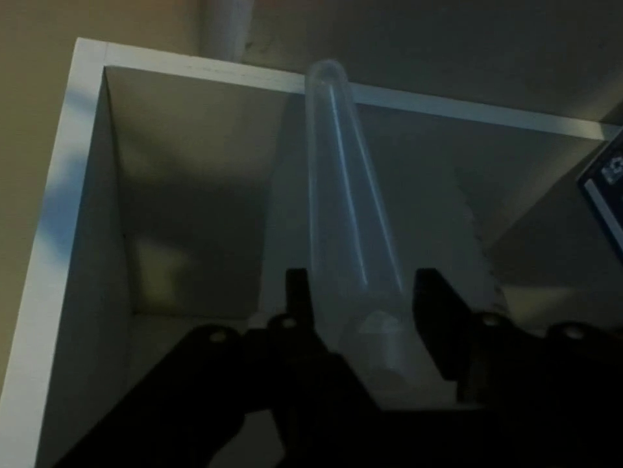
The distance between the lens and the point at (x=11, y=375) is 14 centimetres.
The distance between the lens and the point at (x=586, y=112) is 28 centimetres.
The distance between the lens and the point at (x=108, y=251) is 26 centimetres.
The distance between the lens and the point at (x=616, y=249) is 27 centimetres.
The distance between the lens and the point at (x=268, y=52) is 22 centimetres.
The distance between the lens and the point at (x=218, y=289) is 45 centimetres.
